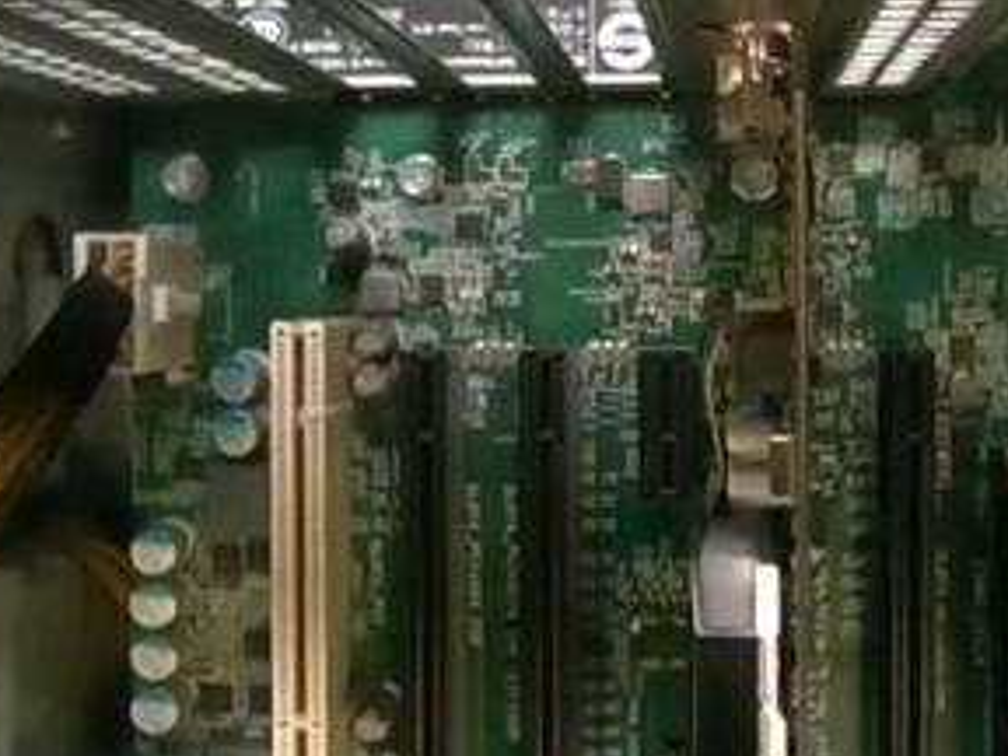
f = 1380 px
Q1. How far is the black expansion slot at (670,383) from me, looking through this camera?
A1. 9.2 in.

